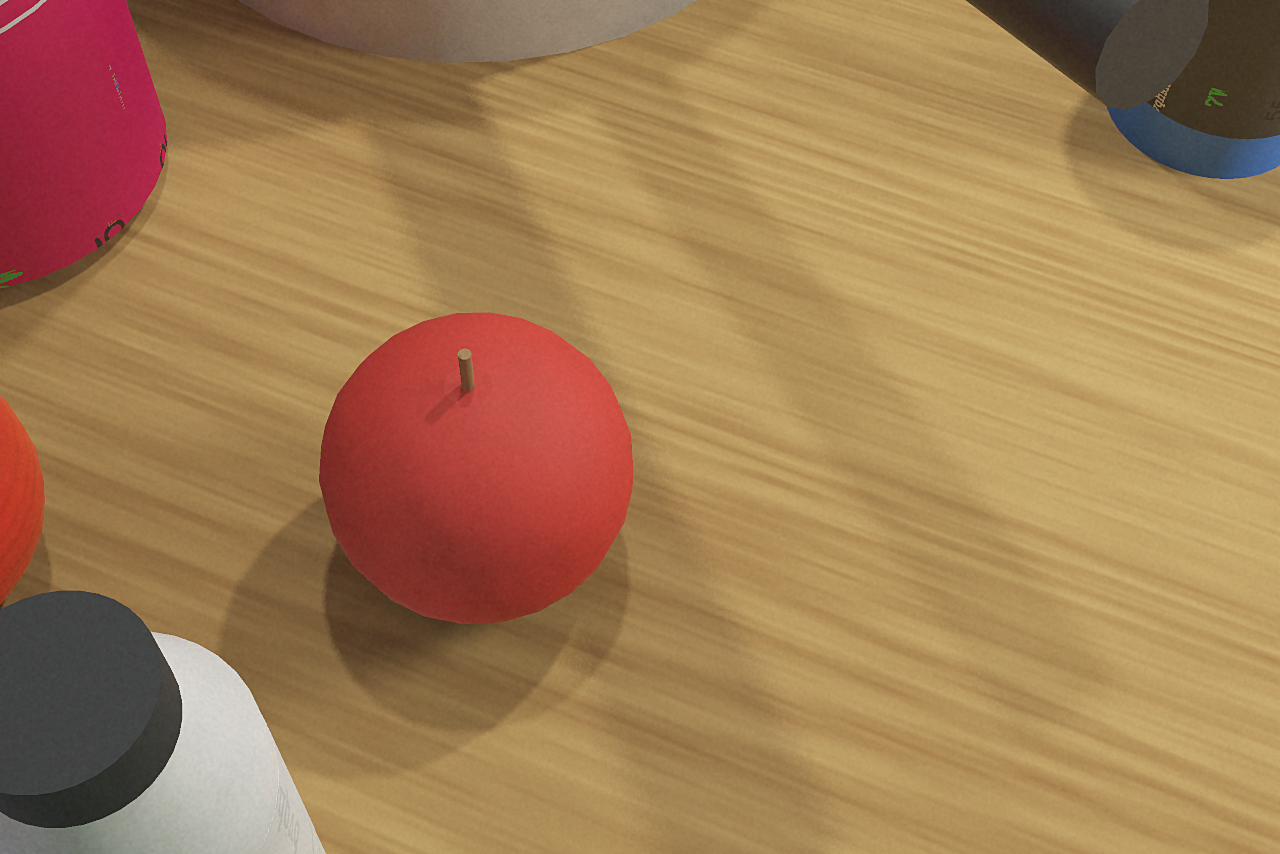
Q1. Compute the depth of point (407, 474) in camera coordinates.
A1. Approx. 285 millimetres.

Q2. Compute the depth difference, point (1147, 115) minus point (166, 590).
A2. Approx. 70 millimetres.

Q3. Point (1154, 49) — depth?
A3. Approx. 236 millimetres.

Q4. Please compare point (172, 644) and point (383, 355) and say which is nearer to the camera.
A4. Point (172, 644).

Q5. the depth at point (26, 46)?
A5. Approx. 322 millimetres.

